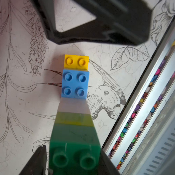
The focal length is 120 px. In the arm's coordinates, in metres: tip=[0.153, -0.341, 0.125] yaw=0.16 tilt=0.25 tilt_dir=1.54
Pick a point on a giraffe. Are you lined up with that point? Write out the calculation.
Giraffe: at (75, 84)
Going straight down, the gripper lands at: (70, 154)
Gap right in the image ≈ 0.008 m
Gap up in the image ≈ 0.044 m
Image right, in the arm's axes = (cos(yaw), sin(yaw)) = (cos(0.16), sin(0.16)) = (0.987, 0.159)
Image up, in the arm's axes = (-sin(yaw), cos(yaw)) = (-0.159, 0.987)
Move = gap right · image right + gap up · image up = 0.008 · (0.987, 0.159) + 0.044 · (-0.159, 0.987) = (0.001, 0.045) m
New position = tip + move = (0.153, -0.341) + (0.001, 0.045) = (0.154, -0.296) m
Length of the move = √(0.001² + 0.045²) = 0.045 m
Lined up (within 0.02 m)? 0.045 ≥ 0.02, so no
